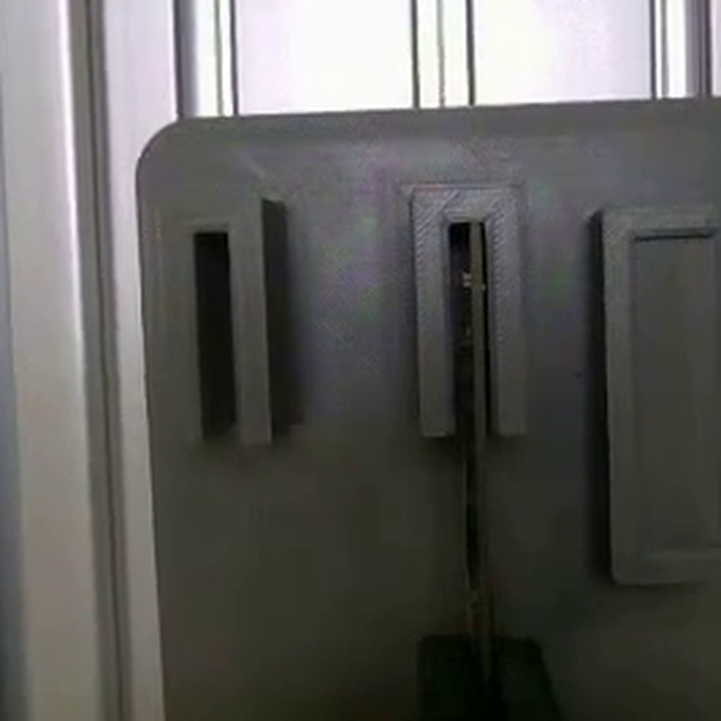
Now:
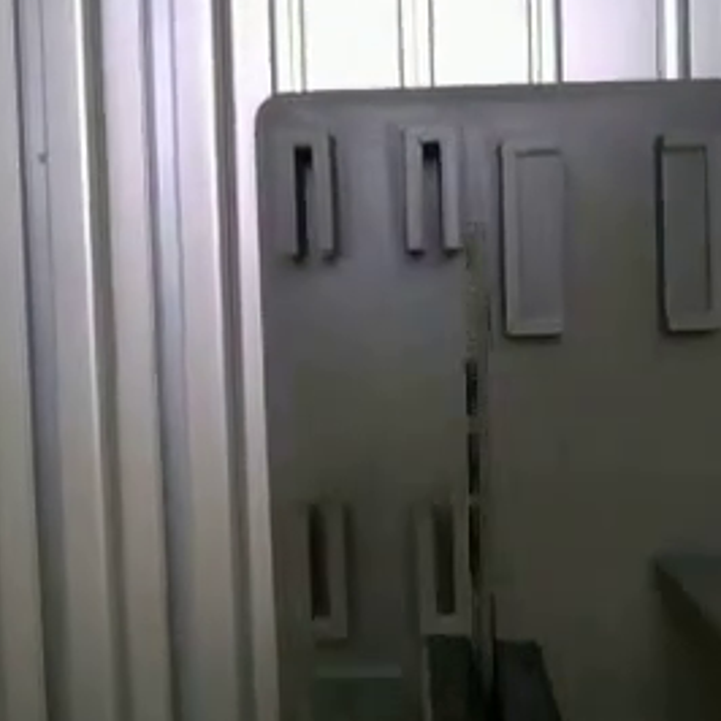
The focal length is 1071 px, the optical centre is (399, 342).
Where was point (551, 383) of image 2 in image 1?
[688, 655]
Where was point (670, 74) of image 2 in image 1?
out of view
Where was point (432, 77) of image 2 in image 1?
[470, 78]
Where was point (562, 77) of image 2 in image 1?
[713, 83]
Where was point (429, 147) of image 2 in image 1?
[461, 230]
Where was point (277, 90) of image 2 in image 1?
[183, 98]
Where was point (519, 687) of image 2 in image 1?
on the gripper
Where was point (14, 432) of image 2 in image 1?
out of view
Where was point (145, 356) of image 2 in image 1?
out of view
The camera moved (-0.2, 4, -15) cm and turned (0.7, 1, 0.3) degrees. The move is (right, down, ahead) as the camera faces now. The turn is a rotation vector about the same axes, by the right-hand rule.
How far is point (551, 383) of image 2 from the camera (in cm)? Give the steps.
Same point in image 1: (688, 655)
Lens distortion: small
Corrected for the turn = (688, 655) rotated by (-0.7, -1, -0.3) degrees = (671, 666)
Disparity in y = 666 - 383 = 283 px
Pixels from centre = 666 - 342 = 324 px
Depth = (focal length * move down - pixels from centre * move ahead) / disparity = (1071 * 4 - 324 * (-15)) / 283 = (4284 - (-4860)) / 283 = 9144 / 283 = 32.3 cm
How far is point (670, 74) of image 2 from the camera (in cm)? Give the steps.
Same point in image 1: out of view, so can't triangulate
Depth ~ 32.8 cm
